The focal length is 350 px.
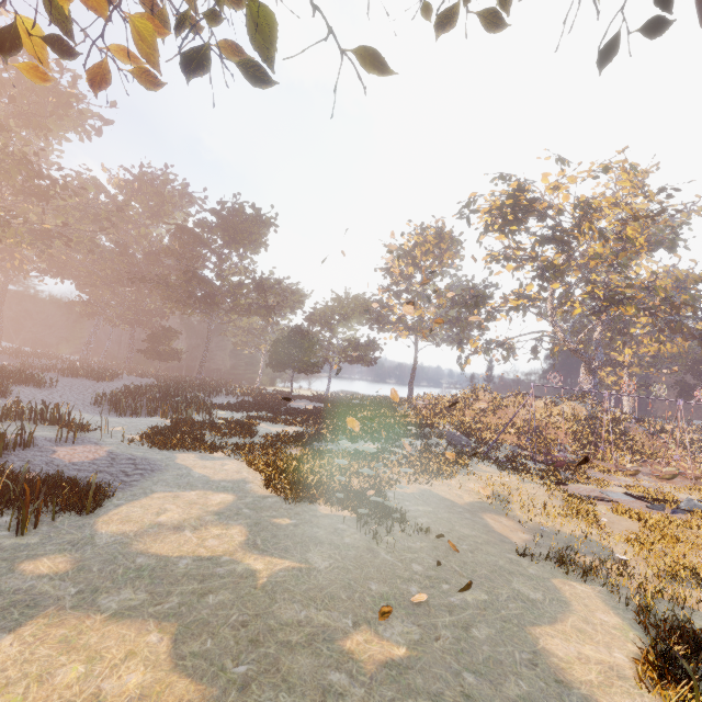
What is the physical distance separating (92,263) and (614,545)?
2729 inches

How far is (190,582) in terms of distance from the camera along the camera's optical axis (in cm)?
692

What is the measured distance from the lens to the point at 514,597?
7.93 meters

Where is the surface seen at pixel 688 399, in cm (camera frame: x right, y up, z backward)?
(5612, -812, -5841)

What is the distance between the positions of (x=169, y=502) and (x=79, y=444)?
7832 millimetres

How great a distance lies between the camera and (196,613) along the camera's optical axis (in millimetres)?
6129

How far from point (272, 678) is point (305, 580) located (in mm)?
2361

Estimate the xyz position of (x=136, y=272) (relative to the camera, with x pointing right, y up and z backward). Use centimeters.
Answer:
(-3333, 1219, -5456)

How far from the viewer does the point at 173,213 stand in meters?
58.9

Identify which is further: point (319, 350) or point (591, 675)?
point (319, 350)

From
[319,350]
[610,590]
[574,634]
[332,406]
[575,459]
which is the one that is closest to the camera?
[574,634]

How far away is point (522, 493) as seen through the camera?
16.2 m

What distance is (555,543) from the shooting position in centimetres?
1152

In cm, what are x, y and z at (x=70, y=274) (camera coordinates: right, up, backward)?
(-4549, 1237, -5697)

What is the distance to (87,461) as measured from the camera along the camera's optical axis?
43.1 ft

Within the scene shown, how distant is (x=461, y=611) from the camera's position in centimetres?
713

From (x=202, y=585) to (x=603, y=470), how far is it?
3121 centimetres

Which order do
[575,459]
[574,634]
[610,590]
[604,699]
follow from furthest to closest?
[575,459] > [610,590] > [574,634] > [604,699]

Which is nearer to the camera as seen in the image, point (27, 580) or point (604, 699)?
point (604, 699)

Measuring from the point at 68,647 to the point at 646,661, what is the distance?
363 inches

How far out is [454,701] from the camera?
511 centimetres

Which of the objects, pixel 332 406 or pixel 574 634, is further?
pixel 332 406

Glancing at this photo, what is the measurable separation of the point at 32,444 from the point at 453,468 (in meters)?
18.6
